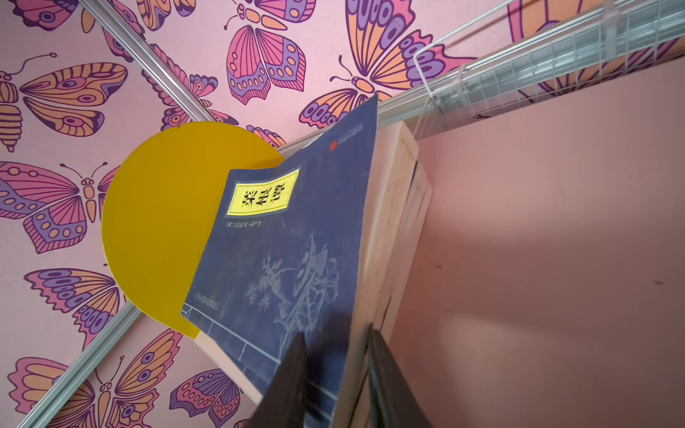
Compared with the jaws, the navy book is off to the left.
